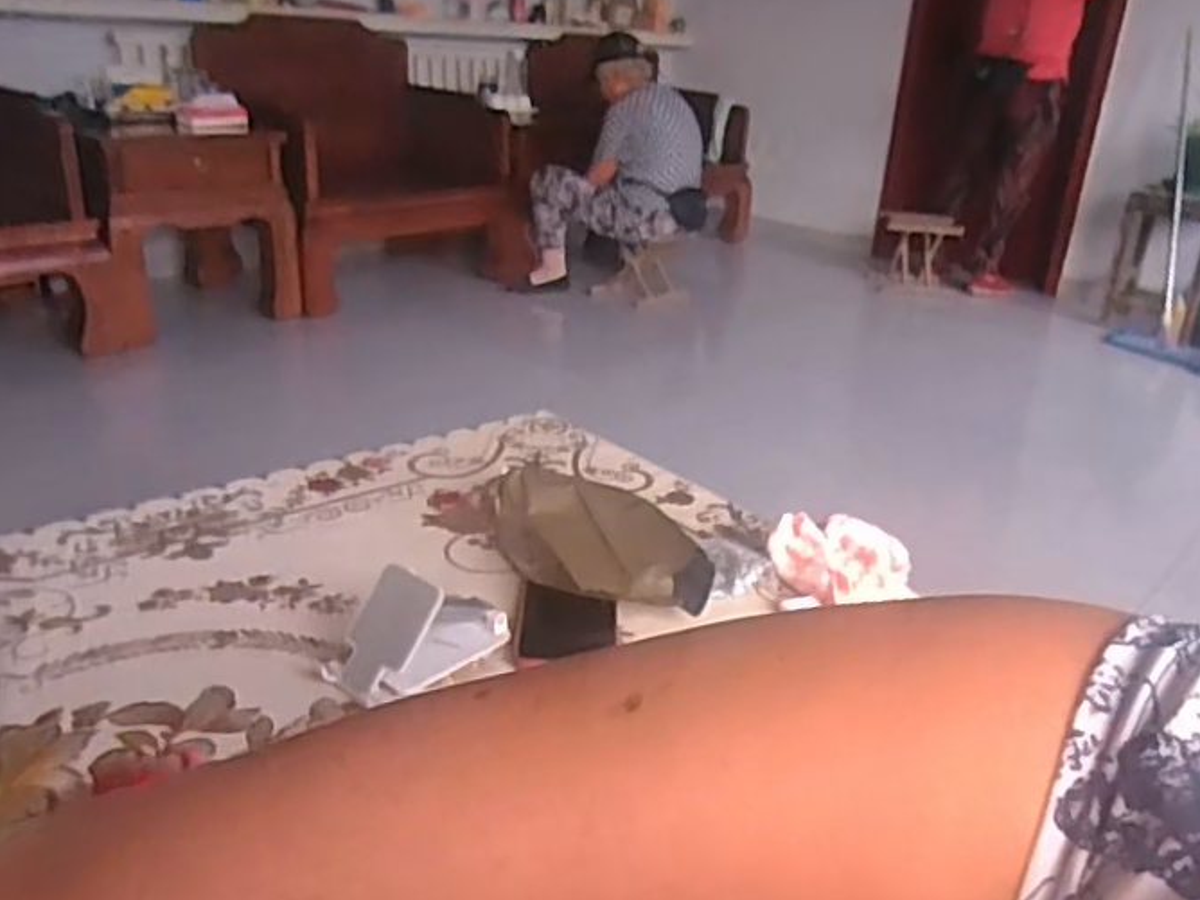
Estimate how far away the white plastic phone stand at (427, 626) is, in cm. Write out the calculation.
Edge pixels: (437, 586), (363, 705)
Physical size ≈ 10.4 cm
Size in pixels = √((437 − 363)² + (705 − 586)²) = 140 px
Focal length ≈ 1010 px
Distance from the camera = focal length × physical size / size in pixels = 1010 × 10.4 / 140 = 75.0 cm
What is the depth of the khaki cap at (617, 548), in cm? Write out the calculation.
Edge pixels: (494, 513), (714, 566)
Physical size ≈ 19.7 cm
Size in pixels = √((714 − 494)² + (566 − 513)²) = 226 px
Distance from the camera = focal length × physical size / size in pixels = 1010 × 19.7 / 226 = 88.0 cm
